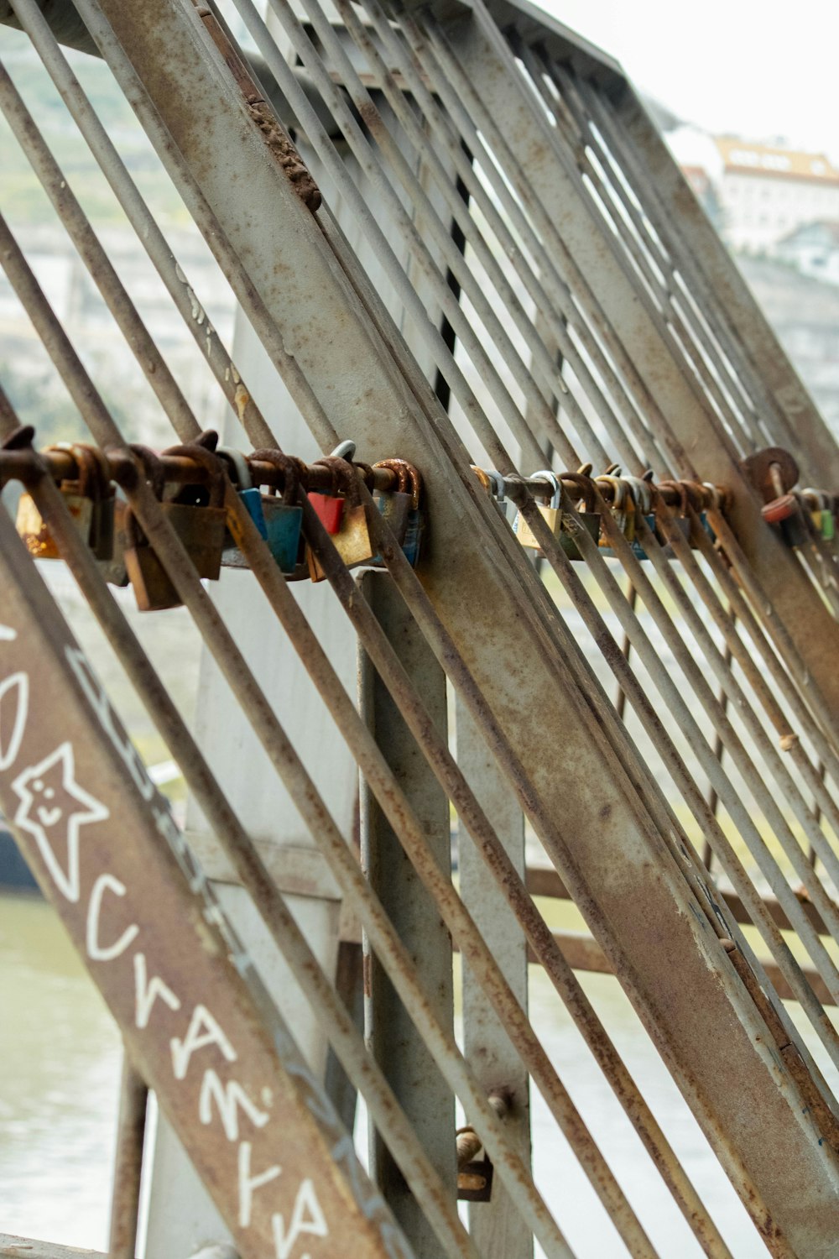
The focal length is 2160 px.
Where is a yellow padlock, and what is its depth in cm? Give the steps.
Location: (544, 510)
Opposite edges: (528, 549), (556, 475)
Span in pixels = sqrt((556 - 528)**2 + (549 - 475)**2) = 79 px
Real span ~ 5.5 cm
Depth = focal length * real span / span in pixels = 2160 * 5.5 / 79 = 150.4 cm
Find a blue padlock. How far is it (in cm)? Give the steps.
Location: (248, 501)
Opposite edges: (241, 451), (243, 566)
Span in pixels = sqrt((243 - 241)**2 + (566 - 451)**2) = 115 px
Real span ~ 6.2 cm
Depth = focal length * real span / span in pixels = 2160 * 6.2 / 115 = 116.5 cm
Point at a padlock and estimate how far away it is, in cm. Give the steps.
Location: (188, 525)
Opposite edges: (148, 611), (208, 450)
Span in pixels = sqrt((208 - 148)**2 + (611 - 450)**2) = 172 px
Real span ~ 8.9 cm
Depth = focal length * real span / span in pixels = 2160 * 8.9 / 172 = 111.8 cm
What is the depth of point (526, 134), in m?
1.90
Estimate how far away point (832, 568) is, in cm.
193.9
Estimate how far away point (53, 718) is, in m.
0.98
